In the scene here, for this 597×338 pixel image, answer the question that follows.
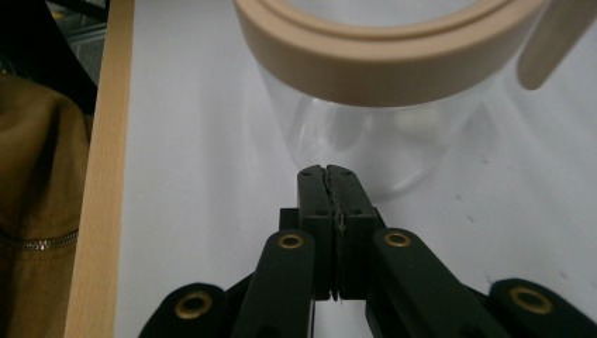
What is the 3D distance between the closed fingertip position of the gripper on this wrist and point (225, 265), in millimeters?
62

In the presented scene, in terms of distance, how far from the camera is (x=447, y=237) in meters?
0.131

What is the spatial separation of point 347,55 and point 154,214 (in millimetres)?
130

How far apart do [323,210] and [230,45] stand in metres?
0.151

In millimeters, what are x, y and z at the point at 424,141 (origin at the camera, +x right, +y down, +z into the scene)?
(62, -13, 150)

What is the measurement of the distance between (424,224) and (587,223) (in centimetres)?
6.4

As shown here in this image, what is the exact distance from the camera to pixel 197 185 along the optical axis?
0.156 metres

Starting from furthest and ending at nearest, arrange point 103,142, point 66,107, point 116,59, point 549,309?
point 66,107
point 116,59
point 103,142
point 549,309

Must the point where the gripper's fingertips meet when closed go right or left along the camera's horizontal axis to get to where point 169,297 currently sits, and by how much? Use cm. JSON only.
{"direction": "left", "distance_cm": 3.3}

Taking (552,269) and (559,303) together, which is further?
(552,269)

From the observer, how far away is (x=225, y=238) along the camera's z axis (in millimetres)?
144

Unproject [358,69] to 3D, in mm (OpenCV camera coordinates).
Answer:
(13, -21, 66)

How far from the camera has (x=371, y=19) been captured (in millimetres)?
187

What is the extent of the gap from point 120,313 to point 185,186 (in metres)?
0.063

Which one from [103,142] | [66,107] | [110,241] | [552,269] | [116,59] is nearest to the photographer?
[552,269]

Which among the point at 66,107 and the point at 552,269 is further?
the point at 66,107

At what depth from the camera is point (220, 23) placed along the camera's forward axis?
0.201 metres

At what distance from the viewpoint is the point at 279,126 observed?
0.537ft

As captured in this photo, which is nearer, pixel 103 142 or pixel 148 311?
pixel 148 311

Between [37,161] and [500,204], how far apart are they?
0.266 meters

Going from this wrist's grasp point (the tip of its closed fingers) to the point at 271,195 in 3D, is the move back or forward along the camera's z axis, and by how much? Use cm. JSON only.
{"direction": "forward", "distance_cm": 3.7}

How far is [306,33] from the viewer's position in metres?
0.067

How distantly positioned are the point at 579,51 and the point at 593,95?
28 mm

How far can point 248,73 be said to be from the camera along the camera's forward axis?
181 mm

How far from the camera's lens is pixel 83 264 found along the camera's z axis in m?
0.148

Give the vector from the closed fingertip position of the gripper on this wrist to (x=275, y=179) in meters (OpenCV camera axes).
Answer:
(-0.020, -0.001, 0.040)

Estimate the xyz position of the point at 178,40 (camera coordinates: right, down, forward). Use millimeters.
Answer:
(-78, -84, 199)
